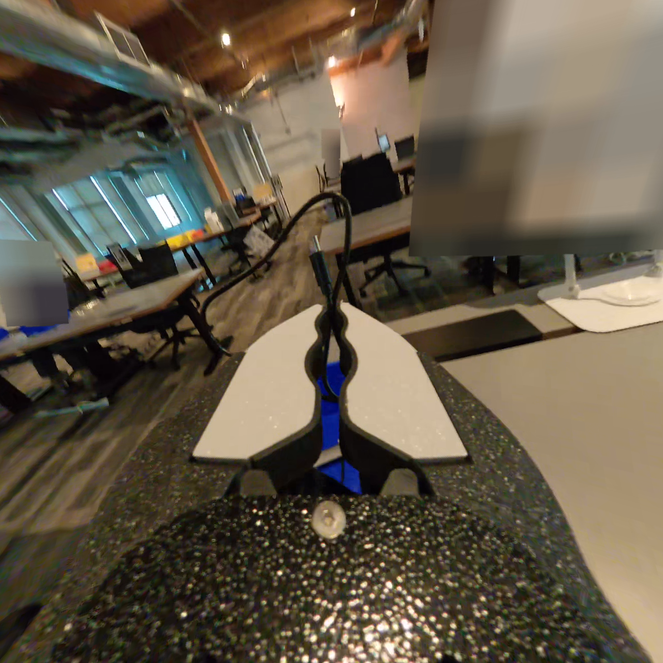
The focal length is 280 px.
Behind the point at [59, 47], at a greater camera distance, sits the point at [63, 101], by 1.98 meters.
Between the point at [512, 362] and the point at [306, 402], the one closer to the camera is the point at [306, 402].
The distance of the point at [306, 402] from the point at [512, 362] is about 0.49 meters.
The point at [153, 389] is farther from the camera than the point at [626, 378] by 2.04 meters.
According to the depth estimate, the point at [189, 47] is 4.20 meters from the camera.
